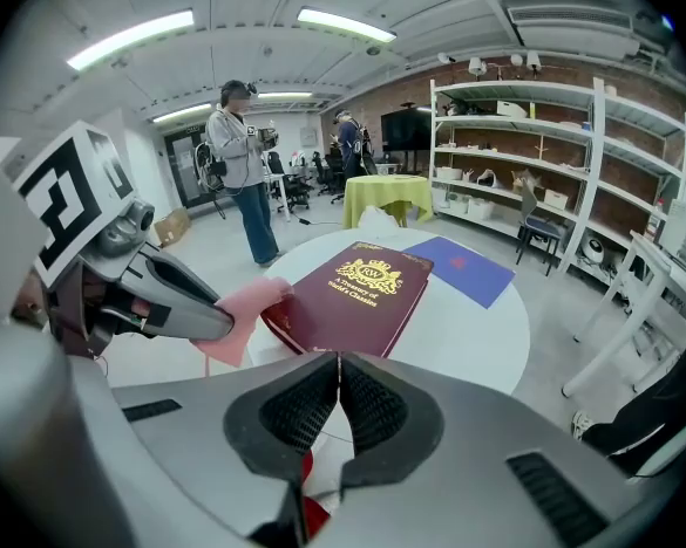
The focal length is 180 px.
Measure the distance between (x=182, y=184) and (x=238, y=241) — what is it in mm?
4103

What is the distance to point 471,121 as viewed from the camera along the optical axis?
1435 millimetres

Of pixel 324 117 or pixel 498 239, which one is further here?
pixel 324 117

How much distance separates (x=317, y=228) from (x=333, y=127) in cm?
434.8

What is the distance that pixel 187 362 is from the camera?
35.84 inches

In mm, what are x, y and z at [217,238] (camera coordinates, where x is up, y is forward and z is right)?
(580, 2553, -2093)

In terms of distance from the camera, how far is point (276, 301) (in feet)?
0.567

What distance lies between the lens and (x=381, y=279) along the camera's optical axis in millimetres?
244

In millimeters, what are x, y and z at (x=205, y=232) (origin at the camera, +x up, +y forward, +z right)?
(801, 2933, -2720)

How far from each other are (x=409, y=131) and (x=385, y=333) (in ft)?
11.320

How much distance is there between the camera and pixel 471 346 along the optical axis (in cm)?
19.0

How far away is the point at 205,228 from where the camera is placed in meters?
3.105

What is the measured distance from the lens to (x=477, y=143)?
1.803 metres

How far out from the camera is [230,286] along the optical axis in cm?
151.4

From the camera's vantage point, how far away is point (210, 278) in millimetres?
1642

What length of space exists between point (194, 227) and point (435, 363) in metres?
4.977

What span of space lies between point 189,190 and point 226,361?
6444mm

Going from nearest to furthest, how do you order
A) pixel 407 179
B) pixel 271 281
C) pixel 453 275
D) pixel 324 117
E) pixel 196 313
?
pixel 196 313 < pixel 271 281 < pixel 453 275 < pixel 407 179 < pixel 324 117

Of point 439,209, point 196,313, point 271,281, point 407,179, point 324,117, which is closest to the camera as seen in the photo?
point 196,313

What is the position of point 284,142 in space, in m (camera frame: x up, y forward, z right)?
(4.104, 4.565, -1.828)

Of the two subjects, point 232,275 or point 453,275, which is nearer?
point 453,275

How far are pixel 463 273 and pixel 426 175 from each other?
10.380ft

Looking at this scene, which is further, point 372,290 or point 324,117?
point 324,117
